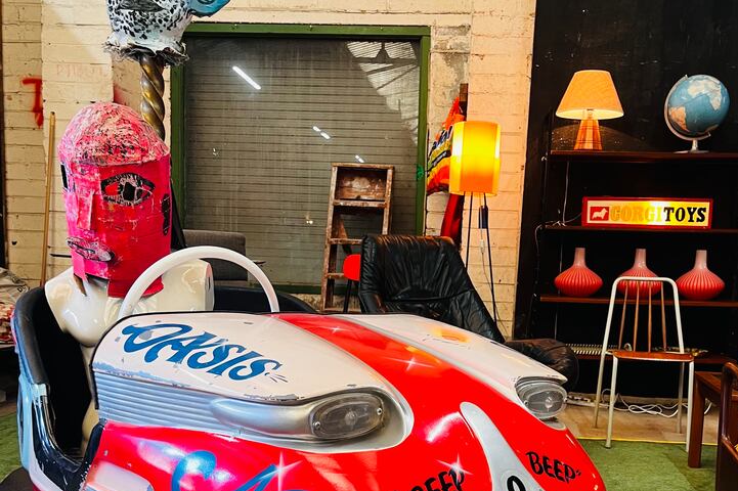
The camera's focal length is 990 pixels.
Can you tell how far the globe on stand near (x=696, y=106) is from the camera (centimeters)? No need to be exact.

Approximately 454 centimeters.

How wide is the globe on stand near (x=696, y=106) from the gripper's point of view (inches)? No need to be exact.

Close to 11 inches.

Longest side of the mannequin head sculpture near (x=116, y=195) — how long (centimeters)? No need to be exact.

I'd guess 43 centimeters.

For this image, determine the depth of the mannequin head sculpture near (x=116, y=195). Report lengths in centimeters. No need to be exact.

Roughly 219 centimeters from the viewpoint.

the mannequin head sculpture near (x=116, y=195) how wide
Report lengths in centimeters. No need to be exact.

23 centimeters or so.

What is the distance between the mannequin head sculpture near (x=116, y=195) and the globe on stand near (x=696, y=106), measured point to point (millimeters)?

It comes to 3156 millimeters.

